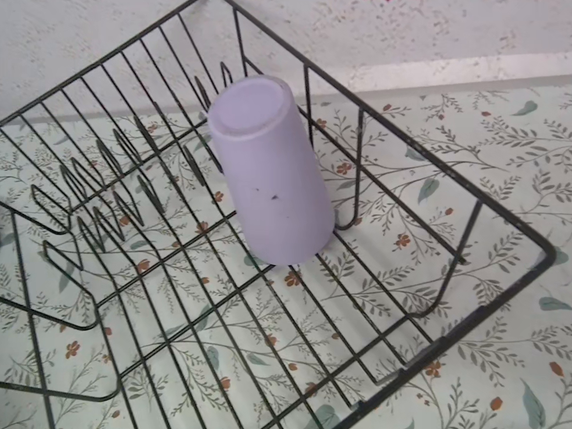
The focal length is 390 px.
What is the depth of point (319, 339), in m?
0.339
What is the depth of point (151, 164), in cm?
50.7
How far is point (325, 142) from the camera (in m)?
0.448
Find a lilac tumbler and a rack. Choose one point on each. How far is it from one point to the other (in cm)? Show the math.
Lilac tumbler: at (258, 135), depth ≈ 25.0 cm
Rack: at (250, 355), depth ≈ 34.7 cm
Difference across the image ≈ 15.3 cm
Depth difference = 34.7 - 25.0 = 9.7 cm
Total distance = √(difference across the image² + depth difference²) = √(15.3² + 9.7²) = 18.1 cm
